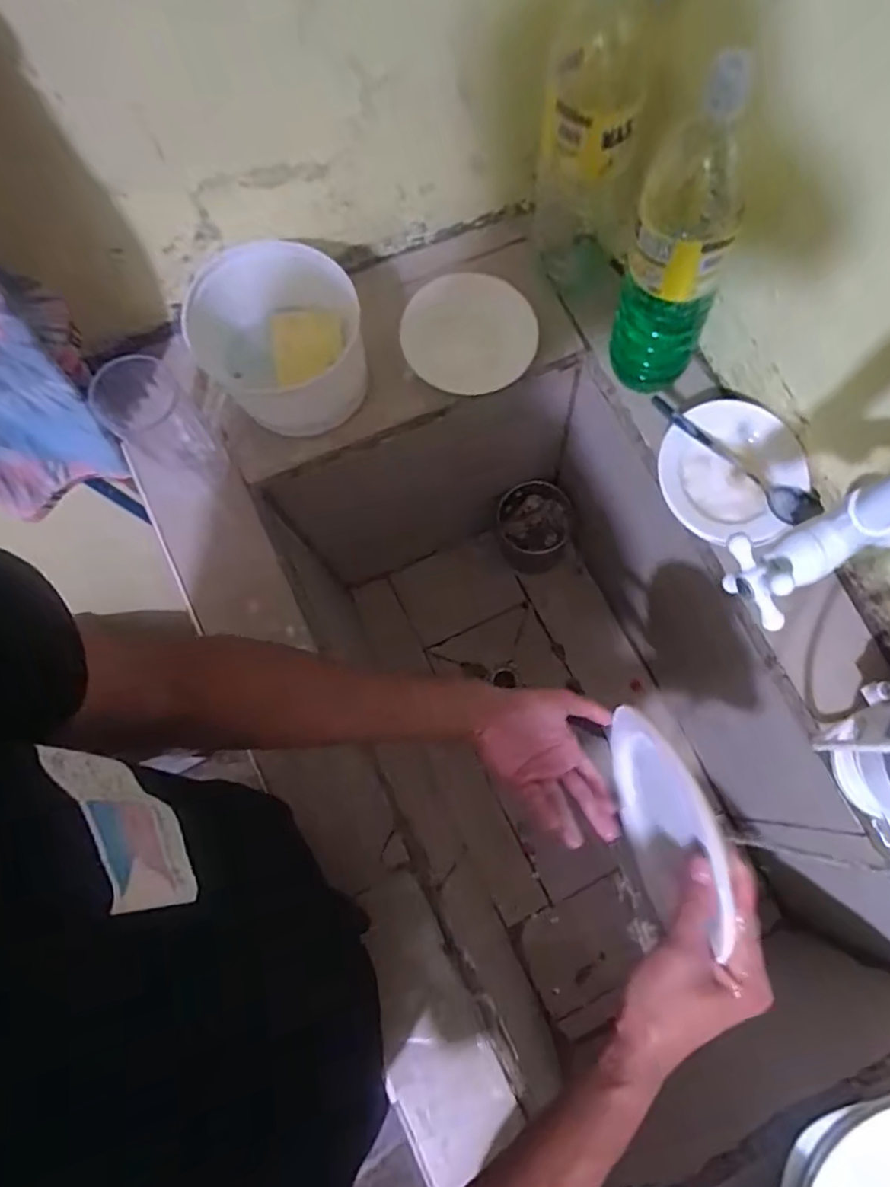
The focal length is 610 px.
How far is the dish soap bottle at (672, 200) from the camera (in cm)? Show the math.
Edge pixels: (722, 50), (651, 393)
Actual size ≈ 31.5 cm
Apparent size = √((722 − 651)² + (393 − 50)²) = 350 px
Distance = focal length × actual size ÷ apparent size = 610 × 31.5 ÷ 350 = 54.9 cm
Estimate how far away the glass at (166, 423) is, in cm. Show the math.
Edge pixels: (121, 357), (208, 477)
Actual size ≈ 14.6 cm
Apparent size = √((208 − 121)² + (477 − 357)²) = 148 px
Distance = focal length × actual size ÷ apparent size = 610 × 14.6 ÷ 148 = 60.2 cm
